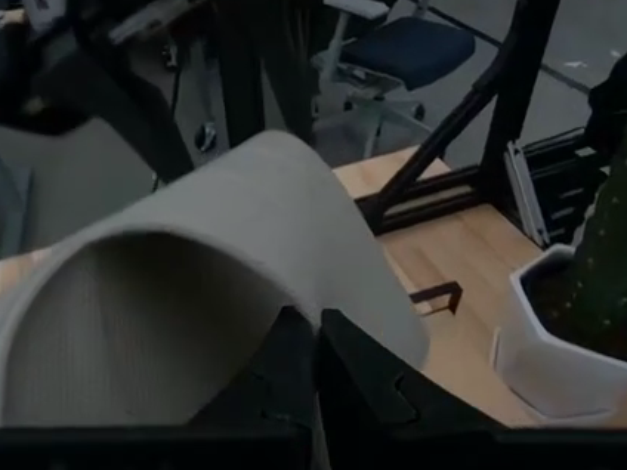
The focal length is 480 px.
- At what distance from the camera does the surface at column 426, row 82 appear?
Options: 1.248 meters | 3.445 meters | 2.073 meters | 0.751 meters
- 2.073 meters
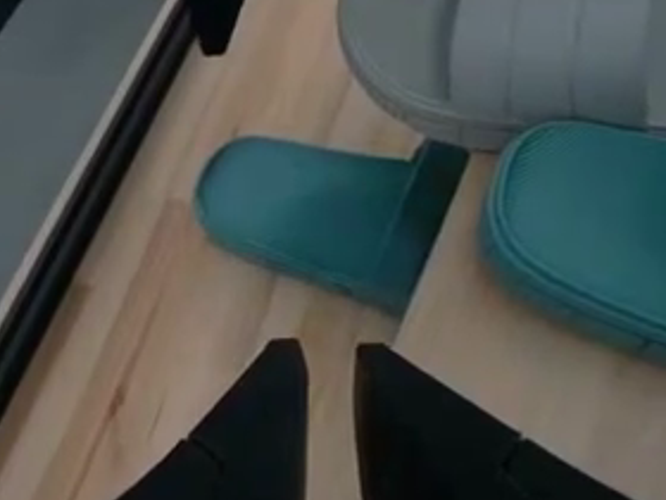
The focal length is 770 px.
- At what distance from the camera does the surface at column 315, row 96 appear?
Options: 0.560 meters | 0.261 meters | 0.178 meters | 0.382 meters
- 0.560 meters
